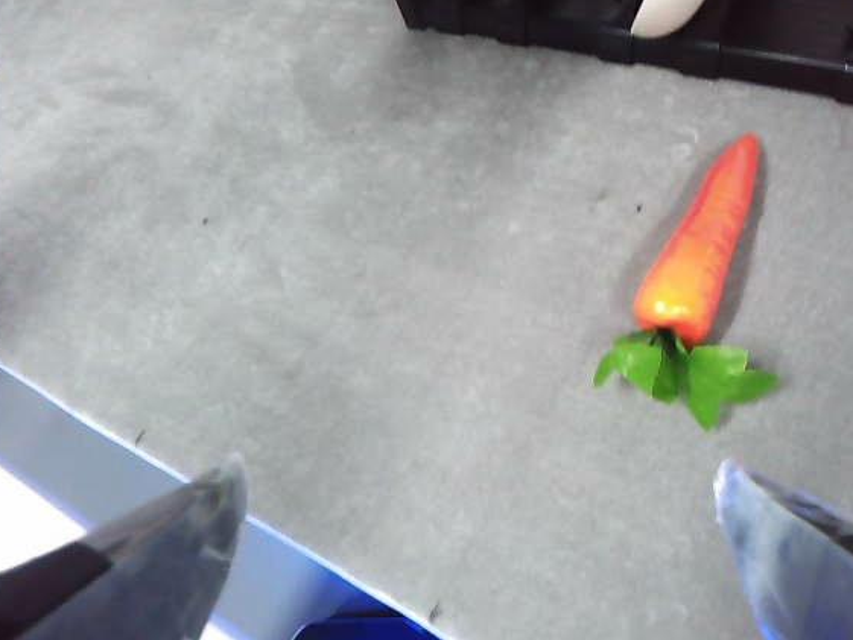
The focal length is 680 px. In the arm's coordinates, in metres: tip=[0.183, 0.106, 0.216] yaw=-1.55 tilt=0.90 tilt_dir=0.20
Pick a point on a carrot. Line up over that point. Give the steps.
Carrot: pixel (680, 292)
Going straight down, the gripper lands at: (581, 624)
Gap right in the image ~ 0.061 m
Gap up in the image ~ 0.145 m
Image right, in the arm's axes = (cos(yaw), sin(yaw)) = (cos(-1.55), sin(-1.55)) = (0.021, -1.000)
Image up, in the arm's axes = (-sin(yaw), cos(yaw)) = (1.000, 0.021)
Move = gap right * image right + gap up * image up = 0.061 * (0.021, -1.000) + 0.145 * (1.000, 0.021) = (0.146, -0.058) m
Goal = tip + move = (0.183, 0.106) + (0.146, -0.058) = (0.329, 0.048) m
Length of the move = sqrt(0.146**2 + (-0.058)**2) = 0.157 m
Lined up before the move (within 0.02 m)? 0.157 >= 0.02, so no
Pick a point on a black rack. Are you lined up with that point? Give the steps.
Black rack: pixel (782, 37)
Going straight down, the gripper lands at: (581, 624)
Gap right in the image ~ 0.144 m
Gap up in the image ~ 0.328 m
Image right, in the arm's axes = (cos(yaw), sin(yaw)) = (cos(-1.55), sin(-1.55)) = (0.021, -1.000)
Image up, in the arm's axes = (-sin(yaw), cos(yaw)) = (1.000, 0.021)
Move = gap right * image right + gap up * image up = 0.144 * (0.021, -1.000) + 0.328 * (1.000, 0.021) = (0.331, -0.137) m
Goal = tip + move = (0.183, 0.106) + (0.331, -0.137) = (0.514, -0.031) m
Length of the move = sqrt(0.331**2 + (-0.137)**2) = 0.358 m
Lined up (within 0.02 m)? 0.358 >= 0.02, so no
